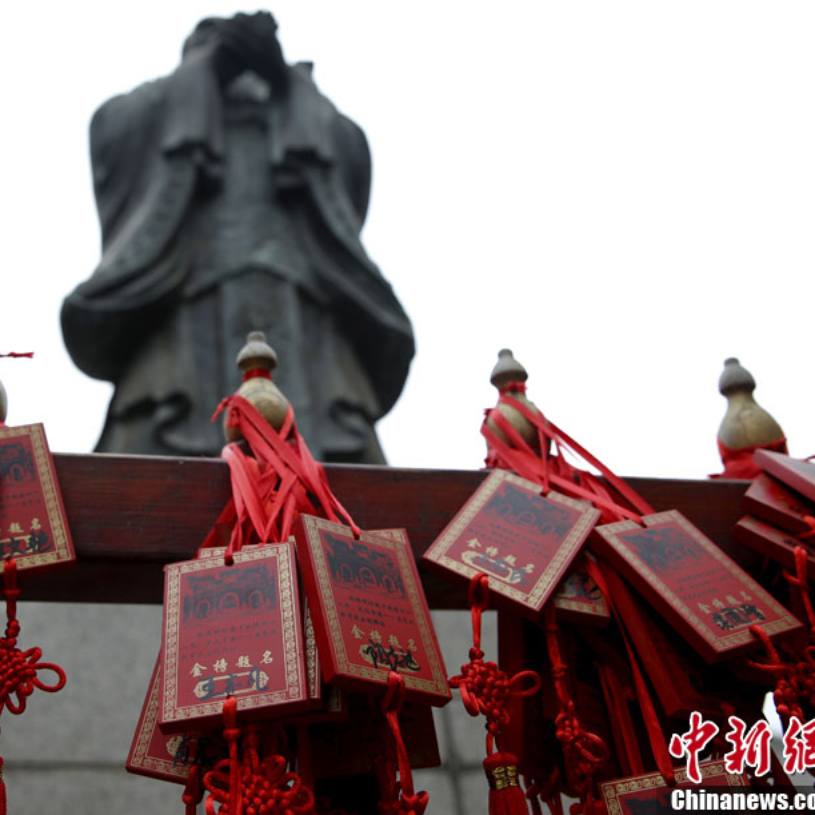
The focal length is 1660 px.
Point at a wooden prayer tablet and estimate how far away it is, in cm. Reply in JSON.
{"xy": [692, 583], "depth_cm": 96.3}
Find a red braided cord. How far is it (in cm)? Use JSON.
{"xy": [3, 671], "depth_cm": 90.5}
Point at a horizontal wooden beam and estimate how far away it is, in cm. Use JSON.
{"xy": [175, 516], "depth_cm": 99.4}
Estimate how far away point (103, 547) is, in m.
0.974
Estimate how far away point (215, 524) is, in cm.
98.6
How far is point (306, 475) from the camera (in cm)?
98.4
